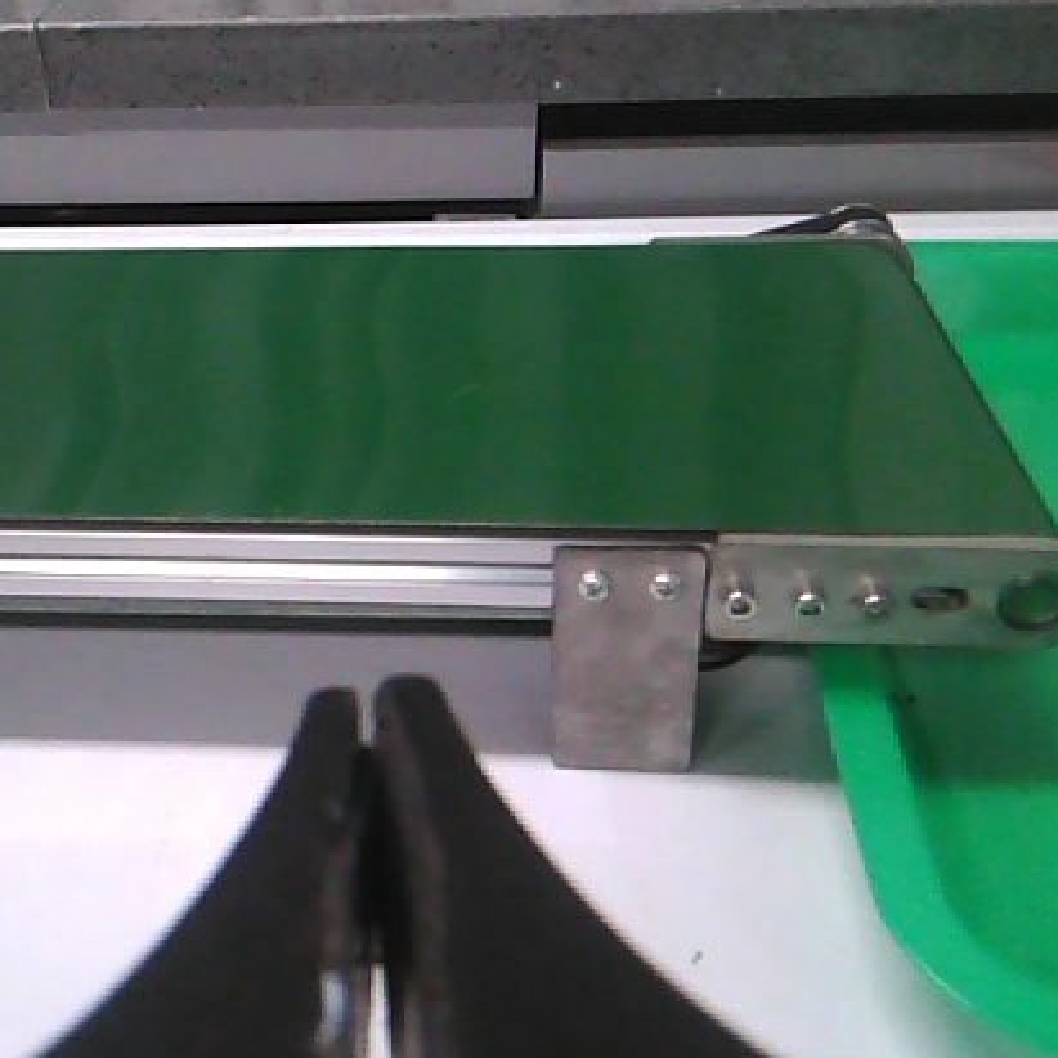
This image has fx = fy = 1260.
Input: Which direction, left or right, would you tug the green tray at (x=1020, y=786) to get it nearer the middle of the image? Format: JSON
Output: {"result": "left"}
Input: I want a half-size crop that excludes the part of the green tray at (x=1020, y=786). Which half do I discard, right or left? Format: JSON
Output: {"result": "right"}
